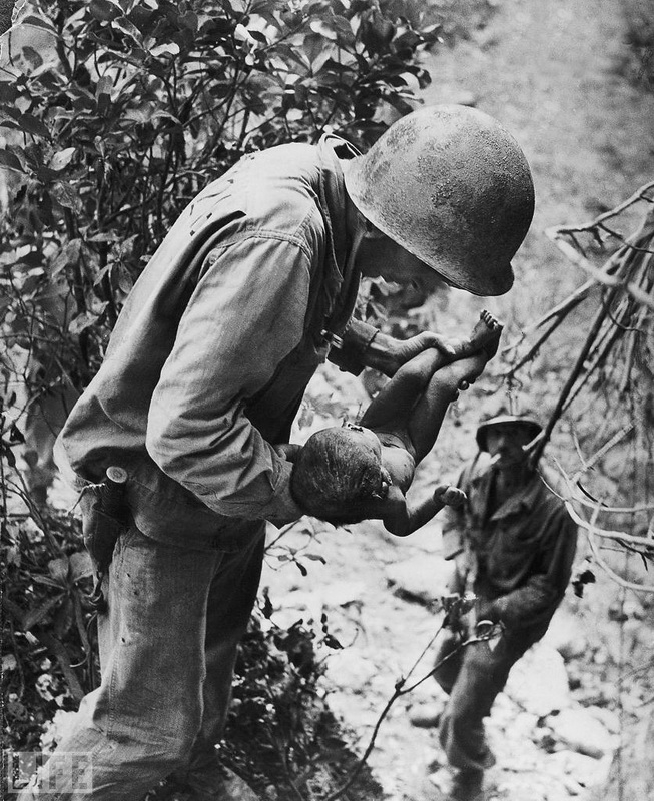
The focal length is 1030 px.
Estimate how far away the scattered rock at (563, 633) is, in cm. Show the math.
Opposite edges: (551, 619), (585, 651)
Real size ≈ 18.8 cm
Size in pixels = √((585 - 551)² + (651 - 619)²) = 47 px
Depth = focal length · real size / size in pixels = 1030 · 18.8 / 47 = 412.0 cm
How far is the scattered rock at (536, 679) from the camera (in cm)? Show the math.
Opposite edges: (540, 641), (540, 716)
Real size ≈ 28.4 cm
Size in pixels = 716 - 641 = 75 px
Depth = focal length · real size / size in pixels = 1030 · 28.4 / 75 = 390.0 cm
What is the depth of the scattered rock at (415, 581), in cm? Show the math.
Opposite edges: (386, 577), (452, 577)
Real size ≈ 26.7 cm
Size in pixels = 452 - 386 = 66 px
Depth = focal length · real size / size in pixels = 1030 · 26.7 / 66 = 416.7 cm
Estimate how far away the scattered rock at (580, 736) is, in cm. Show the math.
Opposite edges: (557, 712), (607, 754)
Real size ≈ 22.8 cm
Size in pixels = √((607 - 557)² + (754 - 712)²) = 65 px
Depth = focal length · real size / size in pixels = 1030 · 22.8 / 65 = 361.3 cm
